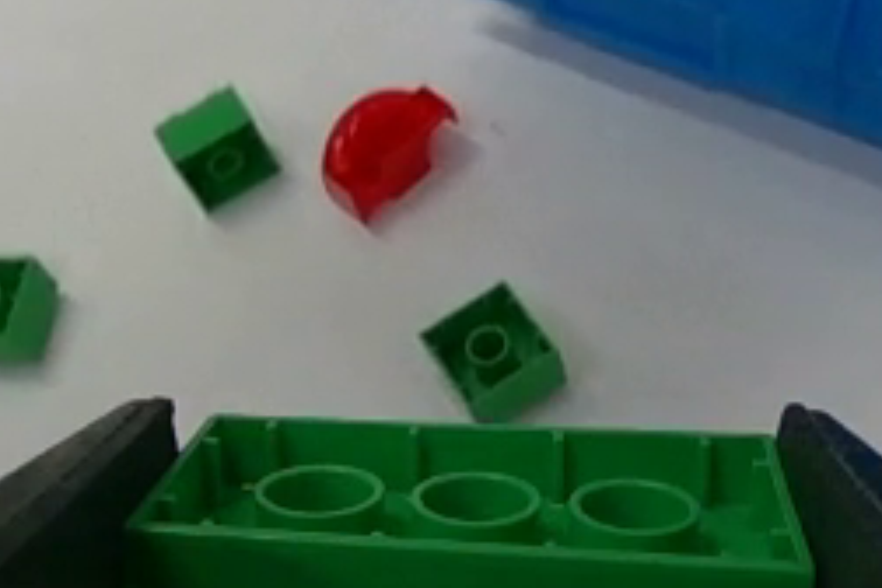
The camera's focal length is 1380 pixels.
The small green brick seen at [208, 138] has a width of 3cm.
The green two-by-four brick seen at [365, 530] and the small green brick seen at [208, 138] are 35cm apart.
